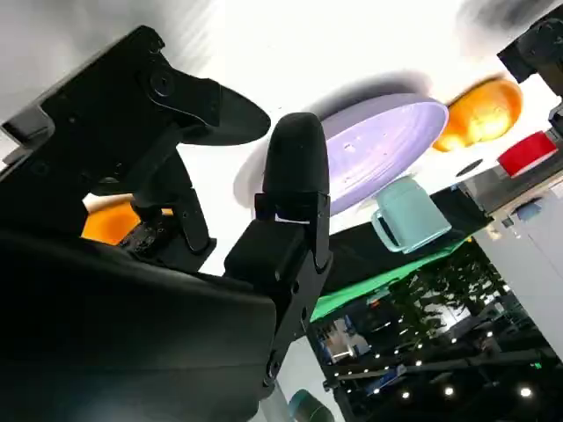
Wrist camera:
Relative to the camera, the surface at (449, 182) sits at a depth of seven hundred five millimetres.
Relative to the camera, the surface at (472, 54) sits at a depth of two hundred seventy-two millimetres.
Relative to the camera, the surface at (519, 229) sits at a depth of two thousand two hundred sixty-three millimetres.
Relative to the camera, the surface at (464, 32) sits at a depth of two hundred thirty-seven millimetres.
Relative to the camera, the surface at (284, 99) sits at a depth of two hundred twelve millimetres.
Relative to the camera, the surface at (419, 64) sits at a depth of two hundred forty-eight millimetres.
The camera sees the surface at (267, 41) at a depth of one hundred sixty-five millimetres.
